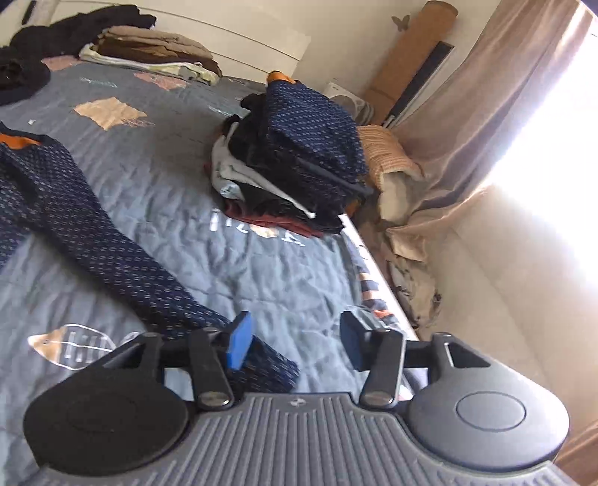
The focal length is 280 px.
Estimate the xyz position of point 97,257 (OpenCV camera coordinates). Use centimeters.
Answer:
(-24.0, 0.6, 27.6)

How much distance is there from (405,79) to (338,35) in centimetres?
53.2

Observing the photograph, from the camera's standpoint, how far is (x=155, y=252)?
35.3 cm

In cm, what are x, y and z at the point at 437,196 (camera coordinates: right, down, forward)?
(61.4, -24.2, 107.9)

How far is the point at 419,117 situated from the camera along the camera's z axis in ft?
4.253

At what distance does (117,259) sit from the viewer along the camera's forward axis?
287 millimetres

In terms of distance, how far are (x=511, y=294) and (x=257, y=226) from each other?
3.177ft

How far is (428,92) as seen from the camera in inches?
52.63

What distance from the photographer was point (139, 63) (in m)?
0.911

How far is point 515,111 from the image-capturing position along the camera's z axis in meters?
0.783

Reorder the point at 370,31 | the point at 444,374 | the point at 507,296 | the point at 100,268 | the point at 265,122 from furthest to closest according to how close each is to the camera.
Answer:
the point at 370,31
the point at 507,296
the point at 265,122
the point at 100,268
the point at 444,374

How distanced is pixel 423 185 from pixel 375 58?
3.761ft

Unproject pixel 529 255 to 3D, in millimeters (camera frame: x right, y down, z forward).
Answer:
(885, 11, 780)

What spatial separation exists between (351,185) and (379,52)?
67.38 inches

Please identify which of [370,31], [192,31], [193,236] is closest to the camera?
[193,236]

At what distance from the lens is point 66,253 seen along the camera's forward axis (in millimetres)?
269

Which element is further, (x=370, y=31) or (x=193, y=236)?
(x=370, y=31)

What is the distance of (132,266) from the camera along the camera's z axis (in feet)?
0.959

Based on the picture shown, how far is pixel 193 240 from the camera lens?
407mm

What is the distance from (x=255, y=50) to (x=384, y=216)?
125.6cm

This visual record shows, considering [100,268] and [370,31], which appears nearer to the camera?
[100,268]

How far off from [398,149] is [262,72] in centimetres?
95.8

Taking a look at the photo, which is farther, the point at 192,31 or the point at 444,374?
the point at 192,31
